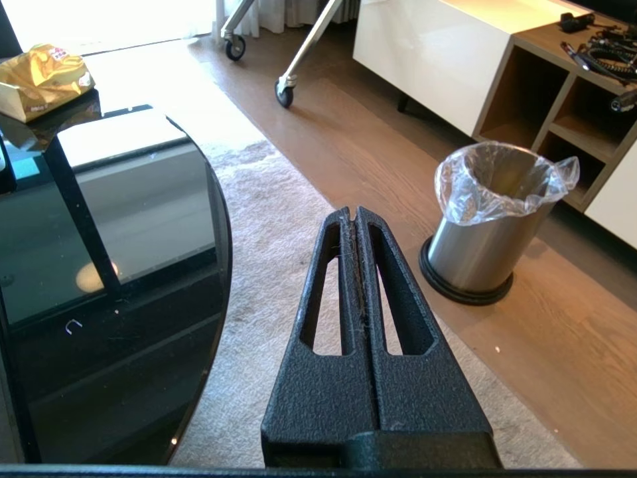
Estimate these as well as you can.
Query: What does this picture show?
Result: A black gripper points into a room with a glossy dark table, a pale rug, a lined metal bin and a low cabinet on a wooden floor.
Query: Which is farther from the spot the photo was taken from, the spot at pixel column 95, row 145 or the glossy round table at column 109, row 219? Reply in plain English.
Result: The spot at pixel column 95, row 145 lies farther out.
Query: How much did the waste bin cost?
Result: The photo can't tell.
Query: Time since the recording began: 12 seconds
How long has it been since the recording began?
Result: 12 seconds.
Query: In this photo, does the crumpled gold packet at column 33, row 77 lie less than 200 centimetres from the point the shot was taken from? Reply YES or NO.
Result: YES
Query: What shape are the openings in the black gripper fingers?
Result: Long and tapered, roughly triangular.
